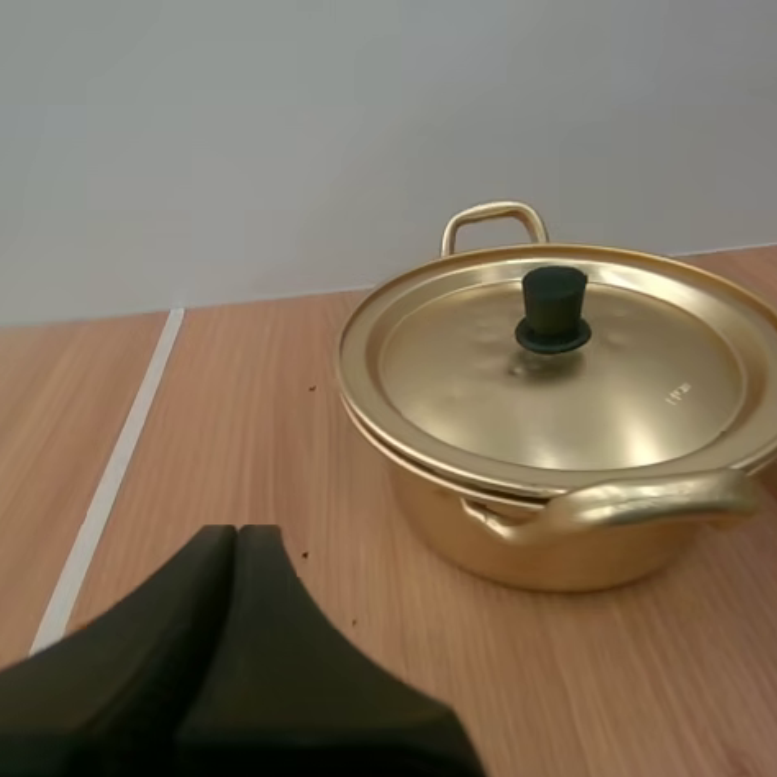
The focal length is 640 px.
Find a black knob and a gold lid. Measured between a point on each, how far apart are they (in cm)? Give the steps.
Black knob: pixel (553, 328), depth ≈ 23.9 cm
Gold lid: pixel (692, 377), depth ≈ 22.5 cm
Difference across the image ≈ 4.8 cm
Depth difference = 23.9 − 22.5 = 1.4 cm
Distance = √(difference across the image² + depth difference²) = √(4.8² + 1.4²) = 5.0 cm
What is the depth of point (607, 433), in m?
0.21
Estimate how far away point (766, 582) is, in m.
0.23
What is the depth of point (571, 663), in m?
0.22
